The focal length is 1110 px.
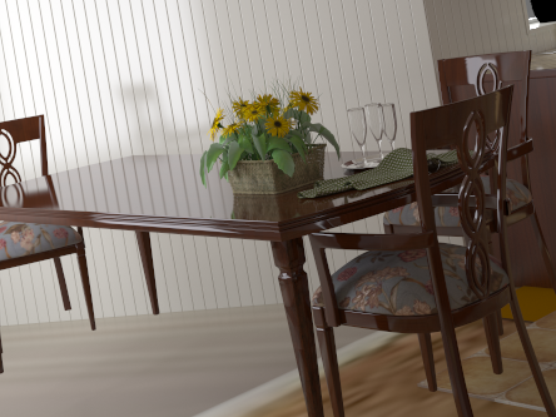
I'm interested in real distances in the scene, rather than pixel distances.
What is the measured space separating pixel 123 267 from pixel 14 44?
1.08 metres

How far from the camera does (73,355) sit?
4413 mm

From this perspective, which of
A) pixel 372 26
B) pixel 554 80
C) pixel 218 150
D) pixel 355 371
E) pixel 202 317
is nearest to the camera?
pixel 218 150

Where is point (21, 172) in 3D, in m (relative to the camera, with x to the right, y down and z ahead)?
(-1.13, -0.16, 4.86)

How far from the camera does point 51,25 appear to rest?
467 centimetres

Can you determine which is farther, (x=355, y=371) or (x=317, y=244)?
(x=355, y=371)

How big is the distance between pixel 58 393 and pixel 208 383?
556mm

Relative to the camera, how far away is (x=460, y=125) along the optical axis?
232cm

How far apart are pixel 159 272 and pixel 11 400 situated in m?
0.99

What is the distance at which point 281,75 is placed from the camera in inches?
176

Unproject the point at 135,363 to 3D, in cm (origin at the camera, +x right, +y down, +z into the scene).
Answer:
(-52, 56, 417)

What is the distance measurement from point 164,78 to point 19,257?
114cm

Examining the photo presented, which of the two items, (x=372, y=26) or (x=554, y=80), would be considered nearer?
(x=554, y=80)

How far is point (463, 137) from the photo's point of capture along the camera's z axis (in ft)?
7.67

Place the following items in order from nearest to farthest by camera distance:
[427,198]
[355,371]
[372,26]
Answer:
[427,198] < [355,371] < [372,26]

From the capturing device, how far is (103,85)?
4.67 metres

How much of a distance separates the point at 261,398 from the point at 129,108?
1563mm

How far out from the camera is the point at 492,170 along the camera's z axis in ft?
10.3

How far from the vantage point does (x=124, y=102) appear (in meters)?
4.66

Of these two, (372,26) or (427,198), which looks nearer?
(427,198)

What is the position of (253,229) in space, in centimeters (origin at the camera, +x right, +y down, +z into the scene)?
(-5, 4, 238)

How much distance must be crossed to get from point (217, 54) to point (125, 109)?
477 mm

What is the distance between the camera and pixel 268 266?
15.3 ft
